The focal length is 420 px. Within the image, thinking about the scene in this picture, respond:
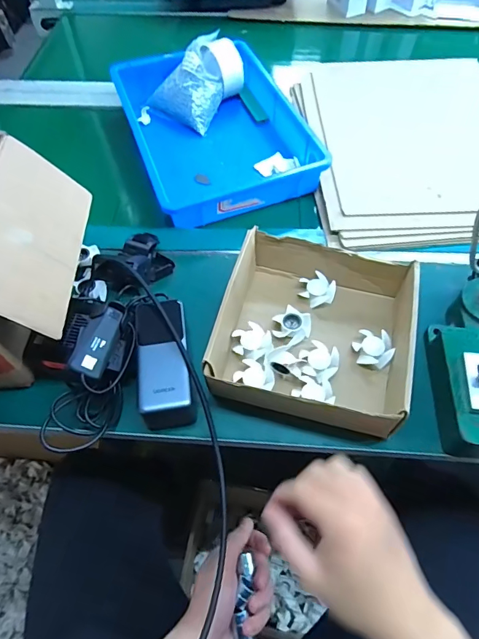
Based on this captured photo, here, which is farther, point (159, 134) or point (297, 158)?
point (159, 134)

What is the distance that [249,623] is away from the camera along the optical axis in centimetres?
43.4

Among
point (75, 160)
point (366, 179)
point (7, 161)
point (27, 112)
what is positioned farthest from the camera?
point (75, 160)

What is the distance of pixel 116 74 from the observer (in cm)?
69.6

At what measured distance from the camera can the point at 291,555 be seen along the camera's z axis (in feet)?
1.086

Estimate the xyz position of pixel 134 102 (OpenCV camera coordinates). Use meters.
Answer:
(-0.181, -0.373, 0.721)

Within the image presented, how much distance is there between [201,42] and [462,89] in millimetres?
474

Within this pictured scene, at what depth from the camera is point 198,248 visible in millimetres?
589

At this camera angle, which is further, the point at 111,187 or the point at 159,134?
the point at 111,187

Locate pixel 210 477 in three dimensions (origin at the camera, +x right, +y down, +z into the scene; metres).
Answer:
(-0.058, 0.322, 0.854)

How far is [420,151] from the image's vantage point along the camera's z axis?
2.309ft

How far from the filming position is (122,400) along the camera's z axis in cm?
45.2

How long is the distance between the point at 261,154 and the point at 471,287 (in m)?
0.380

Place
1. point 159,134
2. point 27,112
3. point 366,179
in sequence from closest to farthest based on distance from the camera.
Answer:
1. point 366,179
2. point 159,134
3. point 27,112

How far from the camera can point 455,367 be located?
42.3cm

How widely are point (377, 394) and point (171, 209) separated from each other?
334 millimetres

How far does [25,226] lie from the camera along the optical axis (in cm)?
40.9

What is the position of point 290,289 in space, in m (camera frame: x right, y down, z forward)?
(0.064, -0.038, 0.530)

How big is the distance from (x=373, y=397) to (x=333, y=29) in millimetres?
876

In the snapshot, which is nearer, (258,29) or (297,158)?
(297,158)

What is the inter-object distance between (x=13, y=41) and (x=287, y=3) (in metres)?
2.023

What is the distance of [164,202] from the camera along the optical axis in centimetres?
54.3

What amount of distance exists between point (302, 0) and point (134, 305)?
0.876 m
